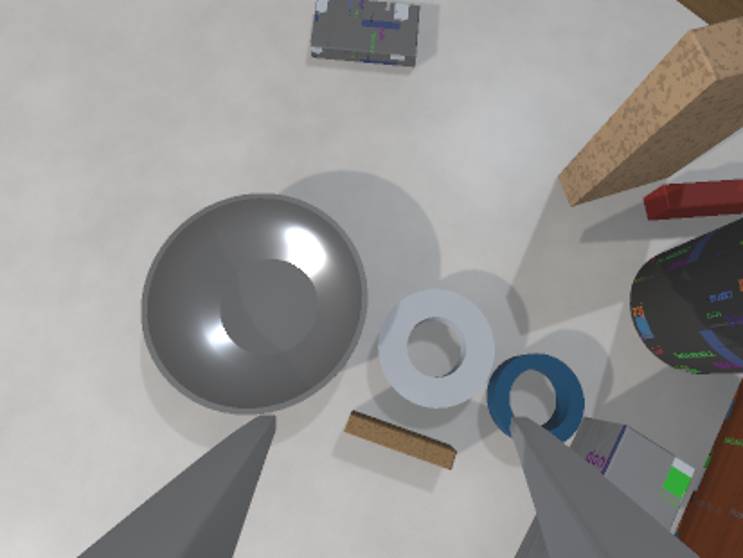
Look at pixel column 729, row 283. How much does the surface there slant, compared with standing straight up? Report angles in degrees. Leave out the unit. 0
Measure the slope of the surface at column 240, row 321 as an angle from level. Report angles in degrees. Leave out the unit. 0
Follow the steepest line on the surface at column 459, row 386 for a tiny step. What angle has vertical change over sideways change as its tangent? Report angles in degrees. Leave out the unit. 0
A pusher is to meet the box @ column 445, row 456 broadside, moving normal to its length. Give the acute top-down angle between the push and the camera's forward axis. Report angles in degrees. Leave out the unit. 20
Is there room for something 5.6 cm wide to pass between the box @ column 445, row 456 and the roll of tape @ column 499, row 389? no
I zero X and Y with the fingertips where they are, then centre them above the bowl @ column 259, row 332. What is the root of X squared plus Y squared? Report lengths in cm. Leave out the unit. 8.6
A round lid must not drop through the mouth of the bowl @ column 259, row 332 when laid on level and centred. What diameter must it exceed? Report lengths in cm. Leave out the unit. 10.8
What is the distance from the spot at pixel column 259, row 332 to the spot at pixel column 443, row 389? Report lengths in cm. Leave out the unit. 10.7
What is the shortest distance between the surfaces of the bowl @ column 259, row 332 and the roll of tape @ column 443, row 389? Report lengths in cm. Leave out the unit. 1.1
